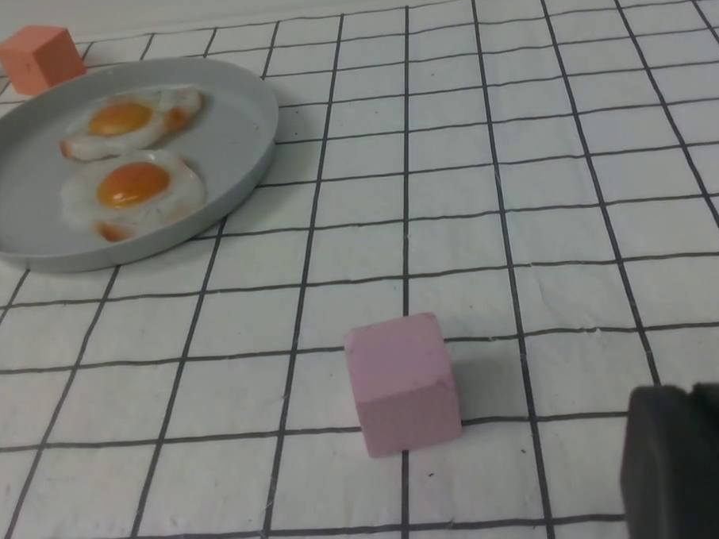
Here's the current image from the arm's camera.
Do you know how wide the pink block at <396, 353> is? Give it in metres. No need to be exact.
Roughly 0.03 metres
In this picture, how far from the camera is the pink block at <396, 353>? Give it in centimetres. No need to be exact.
Roughly 25 centimetres
